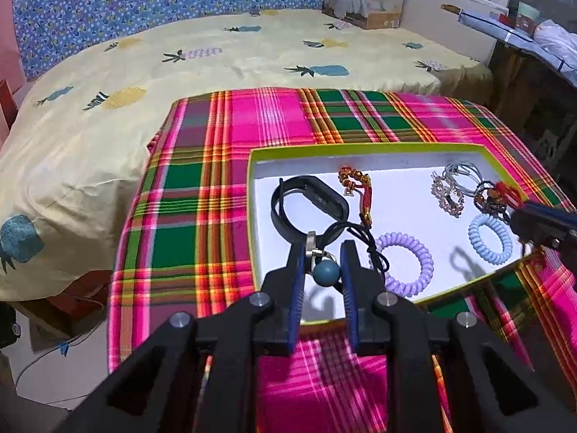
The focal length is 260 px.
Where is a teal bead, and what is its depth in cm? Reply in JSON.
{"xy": [325, 273], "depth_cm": 11.3}
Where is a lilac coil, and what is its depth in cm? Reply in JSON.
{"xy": [392, 238], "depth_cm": 20.1}
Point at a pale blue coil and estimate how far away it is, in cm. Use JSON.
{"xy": [494, 223], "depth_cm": 22.4}
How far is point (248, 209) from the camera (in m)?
0.173
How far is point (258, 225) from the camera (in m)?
0.200
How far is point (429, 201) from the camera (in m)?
0.244
